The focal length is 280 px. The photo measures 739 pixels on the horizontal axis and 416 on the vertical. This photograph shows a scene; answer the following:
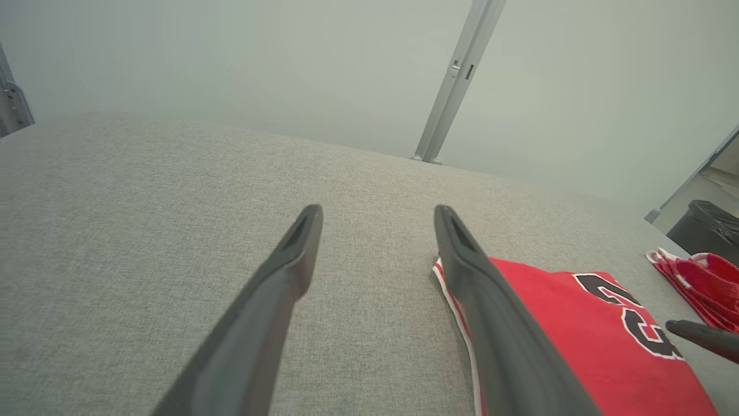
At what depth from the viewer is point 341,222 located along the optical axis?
287mm

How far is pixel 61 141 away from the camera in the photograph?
0.291 m

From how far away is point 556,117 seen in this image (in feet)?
2.571

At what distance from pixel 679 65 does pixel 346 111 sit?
0.935m

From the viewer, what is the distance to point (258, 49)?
0.600 meters

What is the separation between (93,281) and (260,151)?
0.222 m

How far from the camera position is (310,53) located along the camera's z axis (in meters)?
0.617

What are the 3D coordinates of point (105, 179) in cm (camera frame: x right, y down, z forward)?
(-25.3, -1.8, 25.7)

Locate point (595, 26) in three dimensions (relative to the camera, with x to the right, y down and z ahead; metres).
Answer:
(0.547, -0.417, 0.652)

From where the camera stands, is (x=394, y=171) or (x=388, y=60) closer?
(x=394, y=171)

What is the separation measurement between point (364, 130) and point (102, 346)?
2.152ft

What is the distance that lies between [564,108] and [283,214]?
843 mm

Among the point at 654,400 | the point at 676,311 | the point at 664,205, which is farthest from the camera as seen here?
the point at 664,205

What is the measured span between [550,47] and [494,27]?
6.37 inches

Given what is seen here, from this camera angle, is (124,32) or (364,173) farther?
(124,32)

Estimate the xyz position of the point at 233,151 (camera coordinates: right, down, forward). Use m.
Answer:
(-0.170, -0.058, 0.347)

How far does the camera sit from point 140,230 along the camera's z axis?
0.727 feet

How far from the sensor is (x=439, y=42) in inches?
24.98

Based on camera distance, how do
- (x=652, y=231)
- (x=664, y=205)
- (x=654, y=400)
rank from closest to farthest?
1. (x=654, y=400)
2. (x=652, y=231)
3. (x=664, y=205)

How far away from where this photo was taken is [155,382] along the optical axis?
0.150 m

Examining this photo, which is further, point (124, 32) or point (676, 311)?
point (124, 32)

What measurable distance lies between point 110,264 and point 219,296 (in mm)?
83

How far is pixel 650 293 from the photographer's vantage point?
13.04 inches
